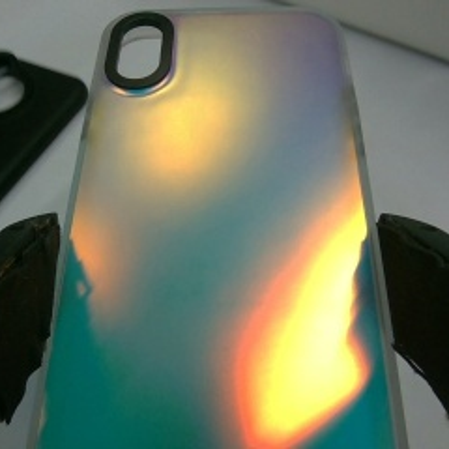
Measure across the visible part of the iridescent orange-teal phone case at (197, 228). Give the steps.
Physical span ≈ 6.4 cm
Edge pixels: (70, 228), (373, 228)
Span in the image = 373 − 70 = 303 px
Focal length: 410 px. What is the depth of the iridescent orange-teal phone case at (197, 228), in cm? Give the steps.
Distance from the camera = focal length × physical span ÷ span in the image = 410 × 6.4 ÷ 303 = 8.7 cm
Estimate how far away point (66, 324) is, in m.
0.080
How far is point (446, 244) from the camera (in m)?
0.077
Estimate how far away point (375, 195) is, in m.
0.195
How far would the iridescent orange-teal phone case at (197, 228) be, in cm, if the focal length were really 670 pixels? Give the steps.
Distance from the camera = focal length × physical span ÷ span in the image = 670 × 6.4 ÷ 303 = 14.2 cm
